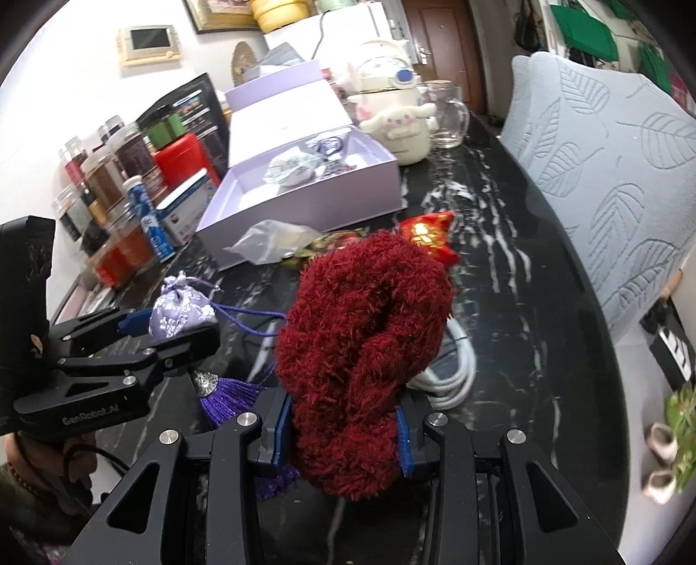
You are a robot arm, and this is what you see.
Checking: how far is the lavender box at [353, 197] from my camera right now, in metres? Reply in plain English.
Looking through the camera, the lavender box at [353, 197] is about 0.26 metres away.
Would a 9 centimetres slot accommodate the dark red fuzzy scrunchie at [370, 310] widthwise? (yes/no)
yes
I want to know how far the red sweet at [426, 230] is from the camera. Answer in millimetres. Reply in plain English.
The camera is separated from the red sweet at [426, 230] by 199 millimetres.
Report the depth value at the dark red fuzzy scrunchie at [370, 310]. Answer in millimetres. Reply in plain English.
From the lens, the dark red fuzzy scrunchie at [370, 310] is about 87 millimetres away.
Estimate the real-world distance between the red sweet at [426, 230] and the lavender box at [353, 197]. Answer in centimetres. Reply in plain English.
Taking depth into account, the red sweet at [426, 230] and the lavender box at [353, 197] are 9 centimetres apart.
